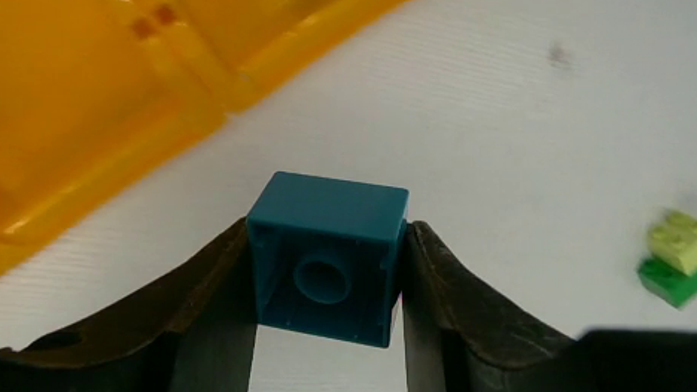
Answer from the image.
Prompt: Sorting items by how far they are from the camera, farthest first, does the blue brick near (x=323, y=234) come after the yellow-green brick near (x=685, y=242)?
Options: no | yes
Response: yes

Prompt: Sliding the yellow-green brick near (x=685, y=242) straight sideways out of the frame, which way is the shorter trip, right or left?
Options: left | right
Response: right

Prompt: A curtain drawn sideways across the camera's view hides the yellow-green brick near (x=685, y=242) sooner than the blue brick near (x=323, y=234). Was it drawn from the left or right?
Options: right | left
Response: right

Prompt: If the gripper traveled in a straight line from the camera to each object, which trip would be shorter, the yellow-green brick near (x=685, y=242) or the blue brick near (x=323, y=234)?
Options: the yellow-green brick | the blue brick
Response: the blue brick

